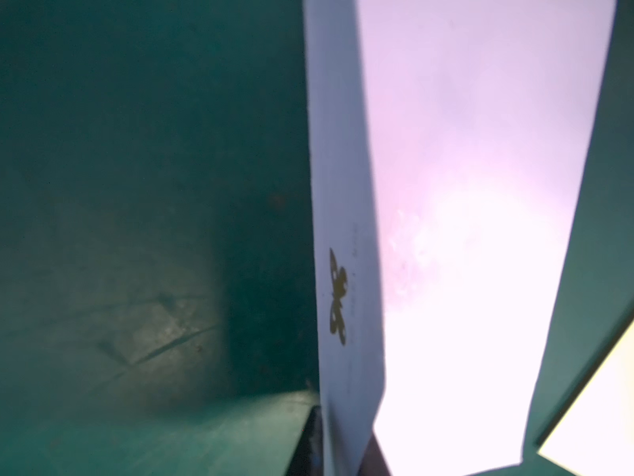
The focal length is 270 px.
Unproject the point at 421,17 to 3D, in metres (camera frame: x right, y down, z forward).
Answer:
(0.034, -0.066, 0.087)

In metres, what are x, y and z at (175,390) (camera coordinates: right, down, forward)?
(-0.050, 0.051, 0.096)

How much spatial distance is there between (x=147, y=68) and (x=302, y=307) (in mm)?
81

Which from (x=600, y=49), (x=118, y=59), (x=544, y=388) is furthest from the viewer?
(x=544, y=388)

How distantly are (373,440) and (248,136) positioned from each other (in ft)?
0.299

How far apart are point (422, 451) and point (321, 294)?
94 millimetres

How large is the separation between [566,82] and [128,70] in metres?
0.149

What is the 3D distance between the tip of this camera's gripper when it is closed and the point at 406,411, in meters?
0.042

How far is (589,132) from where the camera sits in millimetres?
104

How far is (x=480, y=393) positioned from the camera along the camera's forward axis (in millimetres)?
120

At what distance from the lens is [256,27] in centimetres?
8.1

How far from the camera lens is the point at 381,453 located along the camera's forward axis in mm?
66

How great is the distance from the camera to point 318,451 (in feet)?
0.226

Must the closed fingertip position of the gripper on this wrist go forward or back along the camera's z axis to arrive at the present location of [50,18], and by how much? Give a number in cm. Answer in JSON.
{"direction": "back", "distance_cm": 1.7}

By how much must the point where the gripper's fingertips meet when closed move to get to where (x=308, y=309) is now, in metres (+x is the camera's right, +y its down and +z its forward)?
(-0.011, -0.031, 0.007)

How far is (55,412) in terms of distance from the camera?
0.302ft

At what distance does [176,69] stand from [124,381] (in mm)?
94

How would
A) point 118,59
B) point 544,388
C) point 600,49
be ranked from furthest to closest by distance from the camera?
point 544,388
point 600,49
point 118,59

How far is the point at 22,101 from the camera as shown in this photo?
3.03 inches

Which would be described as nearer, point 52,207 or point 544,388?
point 52,207

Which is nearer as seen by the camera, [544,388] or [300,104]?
[300,104]

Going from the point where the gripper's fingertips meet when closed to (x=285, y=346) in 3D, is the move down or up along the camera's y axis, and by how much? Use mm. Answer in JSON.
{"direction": "up", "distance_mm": 17}

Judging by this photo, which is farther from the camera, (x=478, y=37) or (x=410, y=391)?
(x=410, y=391)

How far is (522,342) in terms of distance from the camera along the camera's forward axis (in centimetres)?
11.9

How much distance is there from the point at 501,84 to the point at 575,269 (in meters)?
0.089

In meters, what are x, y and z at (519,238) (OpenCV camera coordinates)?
(0.088, 0.001, 0.108)

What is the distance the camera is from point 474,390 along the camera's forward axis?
0.389ft
